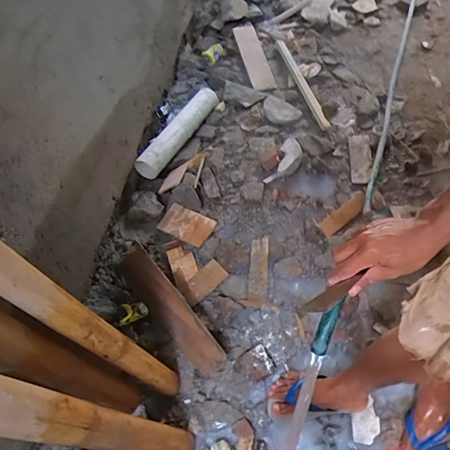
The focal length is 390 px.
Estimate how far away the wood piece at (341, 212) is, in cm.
126.6
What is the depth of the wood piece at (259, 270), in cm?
119.5
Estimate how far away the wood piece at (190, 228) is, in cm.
130.4
